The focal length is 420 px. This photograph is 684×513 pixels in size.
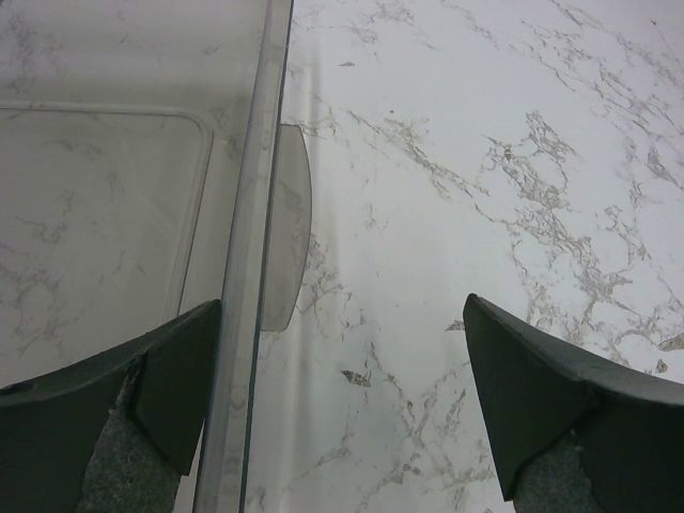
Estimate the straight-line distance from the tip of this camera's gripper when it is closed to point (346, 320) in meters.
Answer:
0.081

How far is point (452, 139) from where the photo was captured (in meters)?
0.302

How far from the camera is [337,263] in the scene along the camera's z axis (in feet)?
0.806

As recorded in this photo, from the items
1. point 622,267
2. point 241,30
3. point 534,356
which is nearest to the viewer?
point 534,356

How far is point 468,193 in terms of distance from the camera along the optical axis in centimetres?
27.7

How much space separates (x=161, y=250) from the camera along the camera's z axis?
0.796 ft

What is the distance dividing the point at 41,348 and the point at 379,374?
0.568 ft

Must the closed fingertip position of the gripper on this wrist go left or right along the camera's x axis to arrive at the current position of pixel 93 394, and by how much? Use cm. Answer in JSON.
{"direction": "left", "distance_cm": 4.3}

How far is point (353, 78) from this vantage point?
0.329 metres

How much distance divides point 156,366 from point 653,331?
0.259 meters

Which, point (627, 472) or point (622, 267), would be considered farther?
point (622, 267)

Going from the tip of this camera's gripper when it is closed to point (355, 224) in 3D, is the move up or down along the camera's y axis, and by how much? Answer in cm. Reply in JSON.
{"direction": "up", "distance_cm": 3.9}

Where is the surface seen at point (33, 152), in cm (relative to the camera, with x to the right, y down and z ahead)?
(-20.7, -7.0, 27.3)

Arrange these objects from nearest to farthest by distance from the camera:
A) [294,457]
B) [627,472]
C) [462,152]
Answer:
[627,472]
[294,457]
[462,152]

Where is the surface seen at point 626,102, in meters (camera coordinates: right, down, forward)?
(0.226, -0.126, 0.335)

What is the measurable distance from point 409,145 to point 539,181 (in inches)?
3.63

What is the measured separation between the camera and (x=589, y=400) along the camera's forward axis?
0.073m

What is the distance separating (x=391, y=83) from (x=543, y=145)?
0.124 m

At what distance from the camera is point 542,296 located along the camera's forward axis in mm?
242

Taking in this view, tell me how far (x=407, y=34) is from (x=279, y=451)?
0.342m

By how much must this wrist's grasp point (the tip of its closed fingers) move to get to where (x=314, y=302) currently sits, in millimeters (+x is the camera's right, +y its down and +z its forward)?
(-17, 6, 83)

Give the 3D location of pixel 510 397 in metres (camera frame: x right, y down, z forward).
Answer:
(0.042, 0.036, 0.108)

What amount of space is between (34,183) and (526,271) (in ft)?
1.015

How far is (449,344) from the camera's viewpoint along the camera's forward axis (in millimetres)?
225

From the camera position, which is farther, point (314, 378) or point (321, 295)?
point (321, 295)

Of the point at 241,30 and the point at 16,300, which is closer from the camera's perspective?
the point at 16,300

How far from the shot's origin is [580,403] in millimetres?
75
